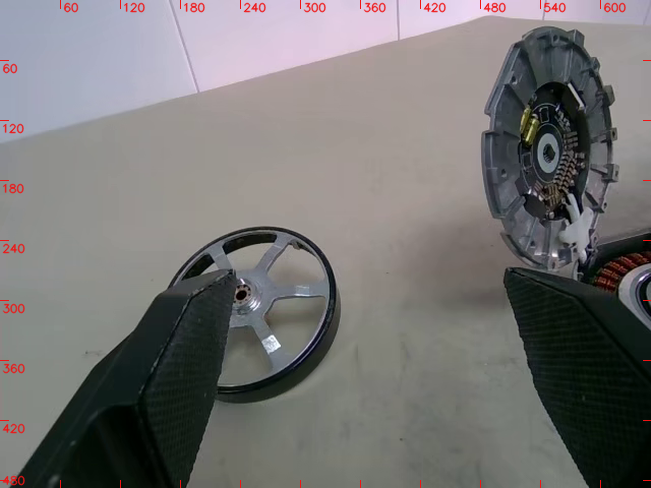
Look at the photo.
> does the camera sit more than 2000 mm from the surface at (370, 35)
No.
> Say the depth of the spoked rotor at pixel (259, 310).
189 mm.
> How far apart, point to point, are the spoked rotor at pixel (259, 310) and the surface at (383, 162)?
196 mm.
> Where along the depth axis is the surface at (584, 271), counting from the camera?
174 mm.
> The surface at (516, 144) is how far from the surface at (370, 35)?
690 mm.
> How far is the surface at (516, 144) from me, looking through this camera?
151 mm.
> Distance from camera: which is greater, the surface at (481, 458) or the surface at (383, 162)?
The surface at (383, 162).
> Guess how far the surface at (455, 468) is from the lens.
140 mm.
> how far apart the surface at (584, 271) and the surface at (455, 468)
101 mm.
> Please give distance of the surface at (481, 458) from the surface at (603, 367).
92 mm.
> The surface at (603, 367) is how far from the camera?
67 mm.
